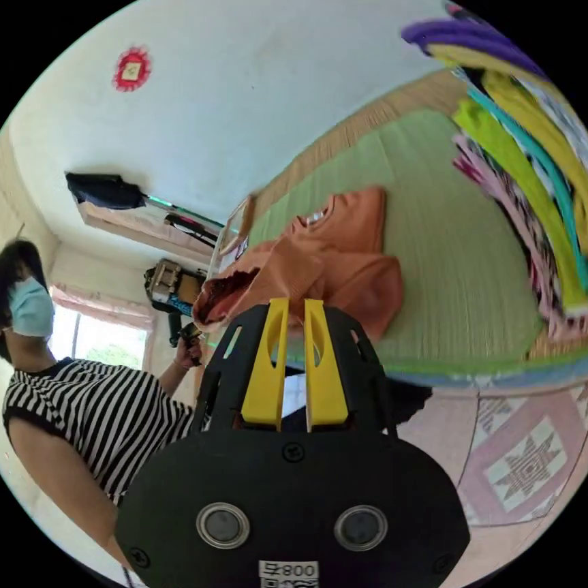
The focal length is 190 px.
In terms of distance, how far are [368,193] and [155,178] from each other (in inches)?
55.11

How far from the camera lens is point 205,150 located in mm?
848

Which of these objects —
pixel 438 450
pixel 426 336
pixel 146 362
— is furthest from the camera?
pixel 146 362

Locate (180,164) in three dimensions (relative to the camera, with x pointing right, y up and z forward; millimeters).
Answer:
(-710, 819, 923)

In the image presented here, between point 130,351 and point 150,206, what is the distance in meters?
2.516

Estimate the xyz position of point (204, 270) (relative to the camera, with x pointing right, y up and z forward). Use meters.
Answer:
(-1.254, 0.345, 2.518)

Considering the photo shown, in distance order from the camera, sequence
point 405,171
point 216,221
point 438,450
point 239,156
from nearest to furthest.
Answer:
point 405,171 → point 438,450 → point 239,156 → point 216,221

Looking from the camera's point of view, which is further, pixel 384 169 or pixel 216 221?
pixel 216 221

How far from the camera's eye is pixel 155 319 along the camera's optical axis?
2625 millimetres

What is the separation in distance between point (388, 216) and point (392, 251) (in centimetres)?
9.5

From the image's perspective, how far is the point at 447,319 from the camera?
25.3 centimetres

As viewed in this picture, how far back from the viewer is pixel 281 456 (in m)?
0.041

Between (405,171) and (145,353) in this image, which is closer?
(405,171)

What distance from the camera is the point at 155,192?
112.7 centimetres

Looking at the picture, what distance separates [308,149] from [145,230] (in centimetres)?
199.4

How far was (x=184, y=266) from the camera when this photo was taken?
95.96 inches

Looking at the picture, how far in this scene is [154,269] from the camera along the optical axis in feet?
7.691

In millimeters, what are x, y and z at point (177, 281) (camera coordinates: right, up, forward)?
(-1622, 187, 2385)

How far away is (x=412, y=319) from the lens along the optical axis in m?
0.303

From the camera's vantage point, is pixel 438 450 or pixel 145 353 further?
pixel 145 353

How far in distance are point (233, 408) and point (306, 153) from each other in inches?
42.06

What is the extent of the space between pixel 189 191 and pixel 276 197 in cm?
74.1

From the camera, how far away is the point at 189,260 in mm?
2286
